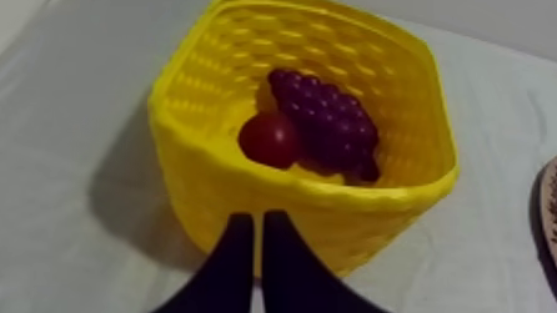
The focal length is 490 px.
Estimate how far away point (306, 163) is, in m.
0.408
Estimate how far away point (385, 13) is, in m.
0.679
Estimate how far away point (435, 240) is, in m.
0.359
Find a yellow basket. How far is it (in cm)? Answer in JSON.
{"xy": [204, 162], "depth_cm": 25.9}
